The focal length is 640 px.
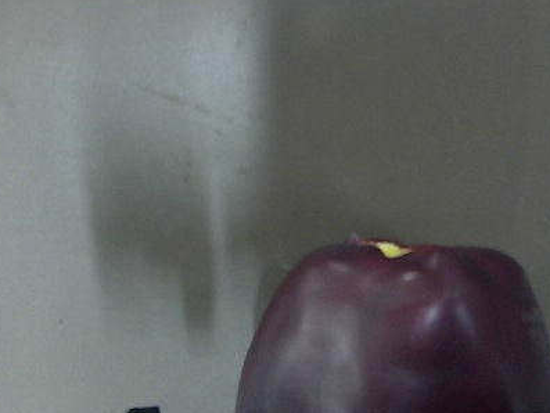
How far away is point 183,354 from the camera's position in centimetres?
19.4

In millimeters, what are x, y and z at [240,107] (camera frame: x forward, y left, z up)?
(173, 9, 27)

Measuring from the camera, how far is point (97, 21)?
167 millimetres

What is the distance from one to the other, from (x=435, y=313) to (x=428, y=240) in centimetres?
3.9

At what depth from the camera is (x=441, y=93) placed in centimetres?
17.1

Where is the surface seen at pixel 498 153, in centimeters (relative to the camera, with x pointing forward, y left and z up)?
(17.6, -6.2, 1.5)

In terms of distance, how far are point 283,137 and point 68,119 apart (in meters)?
0.058

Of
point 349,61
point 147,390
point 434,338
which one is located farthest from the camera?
point 147,390

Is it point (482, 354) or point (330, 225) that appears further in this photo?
point (330, 225)

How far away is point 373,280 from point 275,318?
29 millimetres

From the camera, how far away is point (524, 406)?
6.00 inches

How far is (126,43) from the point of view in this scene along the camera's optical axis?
0.168 m

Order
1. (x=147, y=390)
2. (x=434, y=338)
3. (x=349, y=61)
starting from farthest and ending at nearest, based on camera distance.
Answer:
1. (x=147, y=390)
2. (x=349, y=61)
3. (x=434, y=338)

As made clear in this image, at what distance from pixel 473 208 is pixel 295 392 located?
0.236 feet

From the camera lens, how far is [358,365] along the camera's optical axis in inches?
5.88

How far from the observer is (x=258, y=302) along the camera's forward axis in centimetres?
18.9

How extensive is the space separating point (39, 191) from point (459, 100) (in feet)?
0.386

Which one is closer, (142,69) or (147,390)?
(142,69)

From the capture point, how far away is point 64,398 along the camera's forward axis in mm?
199

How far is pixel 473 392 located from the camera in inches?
5.75

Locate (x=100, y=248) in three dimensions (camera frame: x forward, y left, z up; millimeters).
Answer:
(185, 49, -12)
